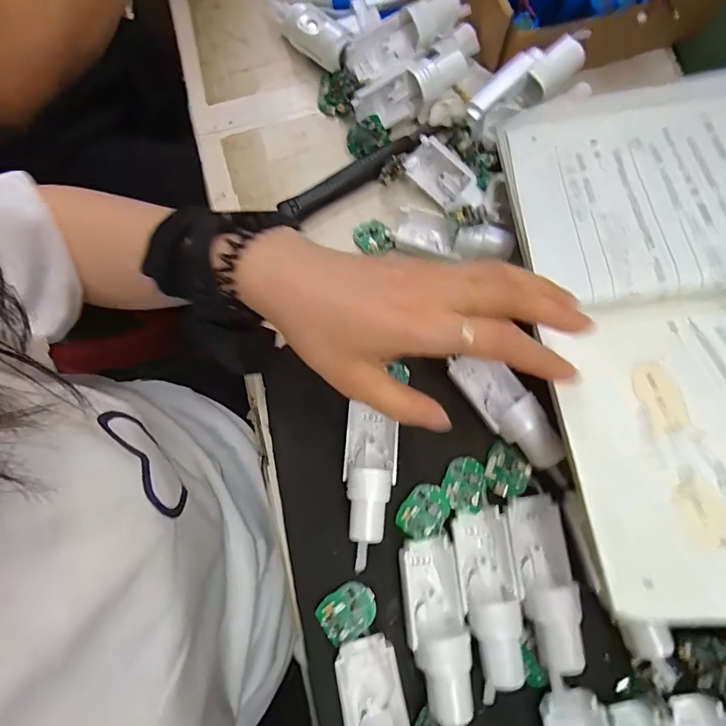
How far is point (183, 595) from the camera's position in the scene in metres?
0.223

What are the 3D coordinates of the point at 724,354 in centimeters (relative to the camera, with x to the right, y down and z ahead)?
(19.4, -0.5, 23.8)

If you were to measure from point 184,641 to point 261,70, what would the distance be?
45.8 cm

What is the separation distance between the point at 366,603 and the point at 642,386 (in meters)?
0.209

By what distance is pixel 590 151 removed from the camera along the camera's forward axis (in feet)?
0.997

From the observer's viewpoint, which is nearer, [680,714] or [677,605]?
[677,605]

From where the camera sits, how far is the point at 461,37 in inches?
15.04

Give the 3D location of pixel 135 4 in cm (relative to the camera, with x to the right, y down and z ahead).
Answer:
(-32.5, -51.2, 63.1)

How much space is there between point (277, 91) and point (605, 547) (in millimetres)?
440

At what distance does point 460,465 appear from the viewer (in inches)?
12.02

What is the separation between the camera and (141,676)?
191 millimetres

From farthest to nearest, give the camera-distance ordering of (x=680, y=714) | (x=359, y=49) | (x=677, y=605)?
(x=359, y=49) > (x=680, y=714) > (x=677, y=605)

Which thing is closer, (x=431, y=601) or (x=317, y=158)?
(x=431, y=601)

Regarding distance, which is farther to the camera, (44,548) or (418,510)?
(418,510)

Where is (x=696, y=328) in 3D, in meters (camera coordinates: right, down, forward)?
(0.189, -0.020, 0.251)

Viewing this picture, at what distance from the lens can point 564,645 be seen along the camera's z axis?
0.246m

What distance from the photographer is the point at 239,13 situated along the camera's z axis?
1.428 ft

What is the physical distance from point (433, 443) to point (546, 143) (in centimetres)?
23.7

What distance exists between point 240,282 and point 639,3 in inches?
15.16

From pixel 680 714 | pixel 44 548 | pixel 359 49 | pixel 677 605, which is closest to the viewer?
pixel 44 548

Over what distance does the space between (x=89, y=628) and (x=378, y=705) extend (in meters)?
0.173

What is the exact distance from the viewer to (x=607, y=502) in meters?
0.222

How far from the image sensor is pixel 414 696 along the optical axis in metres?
0.267
